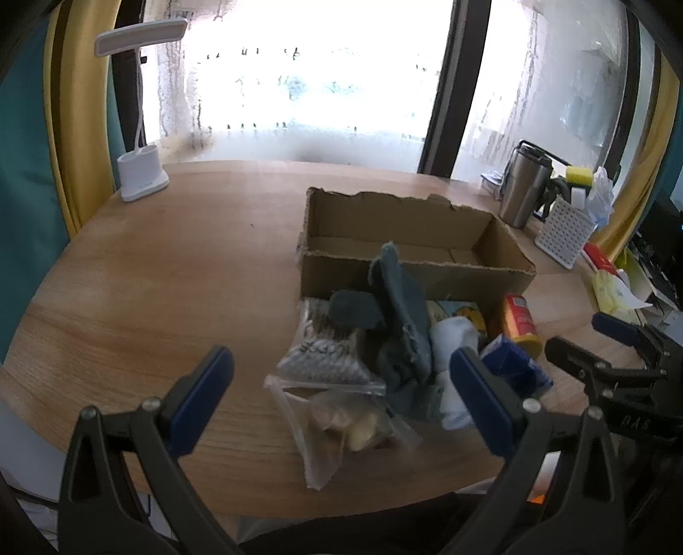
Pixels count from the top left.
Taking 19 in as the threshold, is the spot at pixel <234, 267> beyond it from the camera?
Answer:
nope
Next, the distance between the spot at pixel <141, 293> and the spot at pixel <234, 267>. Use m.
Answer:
0.117 m
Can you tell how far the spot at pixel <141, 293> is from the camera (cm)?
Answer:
23.1 cm
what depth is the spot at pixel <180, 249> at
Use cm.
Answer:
29.0 cm
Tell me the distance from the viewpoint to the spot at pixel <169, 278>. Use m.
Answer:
0.253 m
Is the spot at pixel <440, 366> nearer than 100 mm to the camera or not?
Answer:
nope
